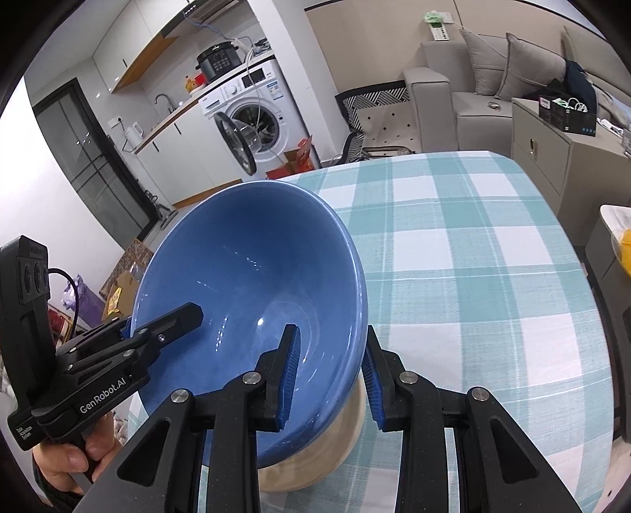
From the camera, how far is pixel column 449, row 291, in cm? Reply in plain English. The photo places pixel column 449, row 291 at a depth of 25.0 cm.
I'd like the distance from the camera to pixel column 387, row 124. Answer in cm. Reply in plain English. Seen from the camera, pixel column 387, row 124 lies at a depth of 158.1 cm.
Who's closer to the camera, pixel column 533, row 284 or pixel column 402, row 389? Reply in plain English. Pixel column 533, row 284 and pixel column 402, row 389 differ in depth, and the closer of them is pixel column 402, row 389.
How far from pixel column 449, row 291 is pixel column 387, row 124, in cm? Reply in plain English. Going straight from pixel column 387, row 124 to pixel column 449, row 291 covers 180.3 cm.
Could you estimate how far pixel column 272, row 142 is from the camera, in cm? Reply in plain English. The distance from the camera to pixel column 272, row 142 is 135.9 cm.
